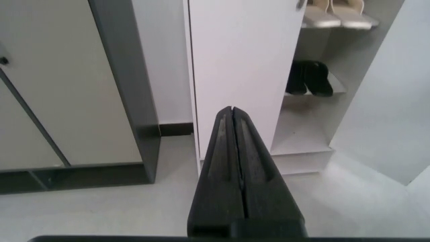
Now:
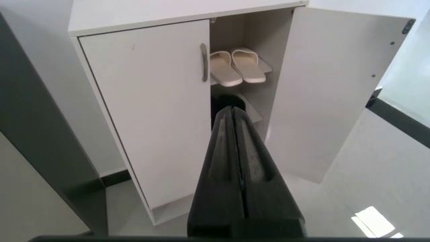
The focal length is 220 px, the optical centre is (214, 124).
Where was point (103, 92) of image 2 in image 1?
out of view
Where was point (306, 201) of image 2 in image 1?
[375, 205]
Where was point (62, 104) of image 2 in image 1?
[145, 38]
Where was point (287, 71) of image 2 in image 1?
[400, 26]
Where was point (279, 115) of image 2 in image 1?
[371, 86]
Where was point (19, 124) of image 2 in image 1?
[114, 30]
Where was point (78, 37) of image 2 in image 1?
out of view
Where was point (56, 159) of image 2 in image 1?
[132, 82]
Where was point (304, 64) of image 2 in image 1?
[429, 15]
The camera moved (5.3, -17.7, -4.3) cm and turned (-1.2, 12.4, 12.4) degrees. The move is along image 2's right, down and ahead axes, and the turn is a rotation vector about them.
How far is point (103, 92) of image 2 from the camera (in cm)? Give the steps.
In image 1: out of view, so can't triangulate
Depth ≈ 45.2 cm
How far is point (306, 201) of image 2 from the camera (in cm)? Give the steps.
In image 1: (375, 205)
Lens distortion: small
Without the rotation = (375, 205) rotated by (1.2, -12.4, -12.4) degrees = (321, 163)
Shift in y = 163 − 201 = -38 px
Pixels from centre = 163 − 124 = 39 px
Depth = (focal length × move down − pixels from centre × move ahead) ÷ shift = (220 × (-17.7) − 39 × (-4.3)) ÷ (-38) = (-3894 − (-167.7)) ÷ (-38) = -3726.3 ÷ (-38) = 98.1 cm
